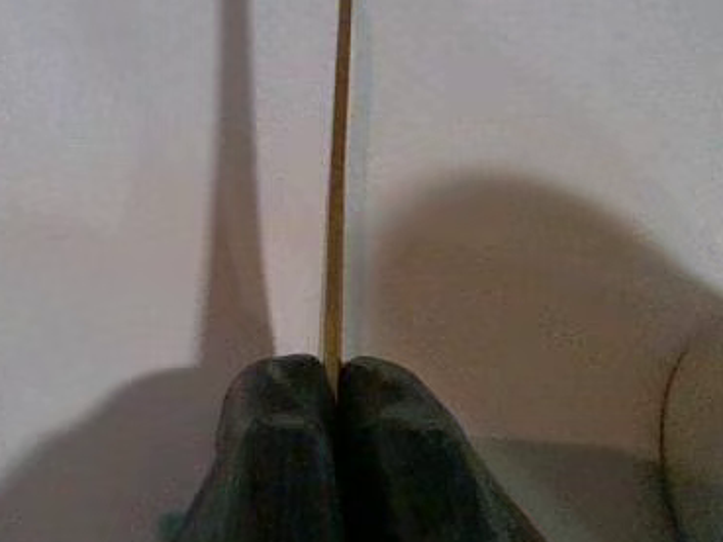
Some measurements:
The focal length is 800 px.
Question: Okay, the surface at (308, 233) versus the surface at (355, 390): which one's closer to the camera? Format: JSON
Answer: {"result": "surface at (355, 390)"}

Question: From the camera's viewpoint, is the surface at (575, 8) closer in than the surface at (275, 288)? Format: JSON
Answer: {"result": false}

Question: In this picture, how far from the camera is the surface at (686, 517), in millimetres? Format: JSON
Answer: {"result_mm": 122}

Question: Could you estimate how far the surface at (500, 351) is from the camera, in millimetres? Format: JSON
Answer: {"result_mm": 122}

